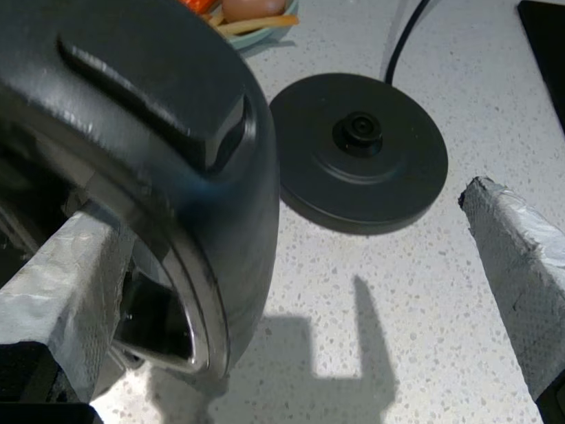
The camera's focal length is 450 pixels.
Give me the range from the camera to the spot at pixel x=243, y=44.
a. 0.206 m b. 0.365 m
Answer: b. 0.365 m
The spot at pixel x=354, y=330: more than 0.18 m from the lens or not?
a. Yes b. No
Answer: a. Yes
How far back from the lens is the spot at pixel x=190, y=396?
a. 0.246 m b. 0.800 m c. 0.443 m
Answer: a. 0.246 m
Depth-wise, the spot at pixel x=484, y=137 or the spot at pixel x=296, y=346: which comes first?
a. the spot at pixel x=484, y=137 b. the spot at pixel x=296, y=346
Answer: b. the spot at pixel x=296, y=346
